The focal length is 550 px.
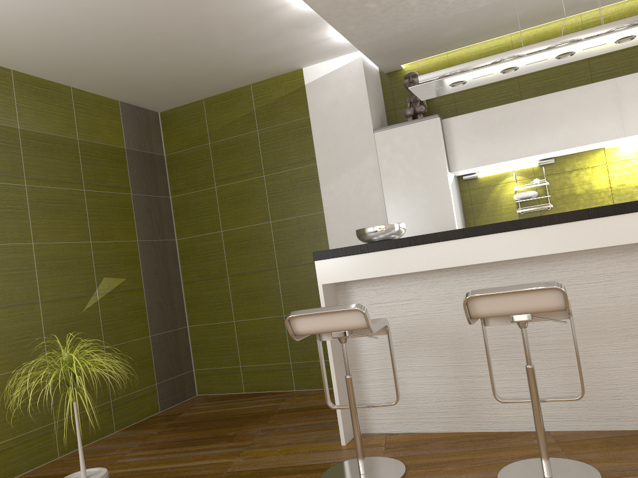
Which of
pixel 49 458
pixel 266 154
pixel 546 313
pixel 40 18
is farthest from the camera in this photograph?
pixel 266 154

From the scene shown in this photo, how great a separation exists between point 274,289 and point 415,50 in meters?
2.34

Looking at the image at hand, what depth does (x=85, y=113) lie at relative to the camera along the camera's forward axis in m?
4.51

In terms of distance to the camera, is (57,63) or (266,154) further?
(266,154)

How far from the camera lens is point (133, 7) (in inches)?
131

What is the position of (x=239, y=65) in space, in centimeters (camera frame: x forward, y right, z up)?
(449, -65, 141)

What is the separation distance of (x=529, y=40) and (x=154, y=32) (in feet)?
9.52

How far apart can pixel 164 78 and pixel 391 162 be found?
198 centimetres

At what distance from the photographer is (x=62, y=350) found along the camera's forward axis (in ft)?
8.83

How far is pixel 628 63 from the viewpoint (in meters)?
4.17

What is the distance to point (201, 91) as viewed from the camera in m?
4.97

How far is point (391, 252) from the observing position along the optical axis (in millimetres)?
3067

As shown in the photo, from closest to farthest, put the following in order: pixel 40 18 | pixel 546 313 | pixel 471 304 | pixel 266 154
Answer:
pixel 471 304 → pixel 546 313 → pixel 40 18 → pixel 266 154

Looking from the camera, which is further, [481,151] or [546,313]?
[481,151]

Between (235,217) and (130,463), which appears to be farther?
(235,217)

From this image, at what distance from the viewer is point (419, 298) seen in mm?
3214

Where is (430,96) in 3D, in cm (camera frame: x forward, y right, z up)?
(343, 69, 88)

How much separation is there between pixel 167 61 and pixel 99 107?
2.87 ft

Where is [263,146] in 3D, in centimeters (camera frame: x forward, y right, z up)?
(492, -49, 82)

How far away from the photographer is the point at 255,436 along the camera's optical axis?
3.63m

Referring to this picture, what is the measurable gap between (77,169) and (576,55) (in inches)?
141

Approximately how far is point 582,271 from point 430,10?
205cm

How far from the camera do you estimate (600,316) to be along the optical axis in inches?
112
